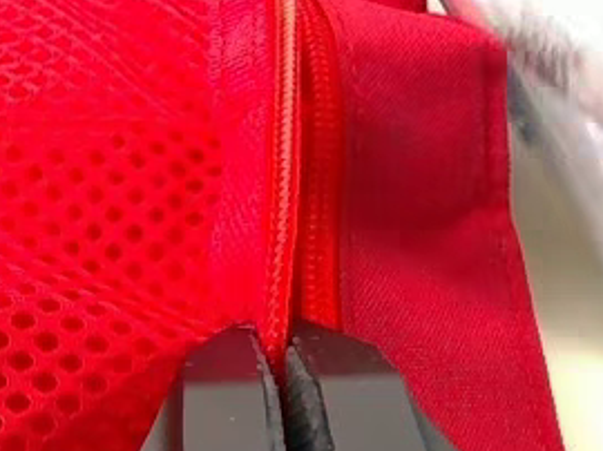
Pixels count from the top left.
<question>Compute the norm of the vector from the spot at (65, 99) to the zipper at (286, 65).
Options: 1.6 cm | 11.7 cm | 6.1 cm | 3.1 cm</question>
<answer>3.1 cm</answer>
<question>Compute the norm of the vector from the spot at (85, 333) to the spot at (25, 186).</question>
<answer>2.4 cm</answer>
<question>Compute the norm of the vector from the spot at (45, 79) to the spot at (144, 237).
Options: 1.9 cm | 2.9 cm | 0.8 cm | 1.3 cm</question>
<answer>2.9 cm</answer>
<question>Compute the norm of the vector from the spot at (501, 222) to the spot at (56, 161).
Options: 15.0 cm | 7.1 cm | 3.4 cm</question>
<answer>7.1 cm</answer>
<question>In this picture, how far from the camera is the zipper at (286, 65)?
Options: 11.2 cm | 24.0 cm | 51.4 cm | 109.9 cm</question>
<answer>11.2 cm</answer>
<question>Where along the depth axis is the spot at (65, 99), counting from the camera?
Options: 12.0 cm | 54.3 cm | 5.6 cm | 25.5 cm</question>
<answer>12.0 cm</answer>
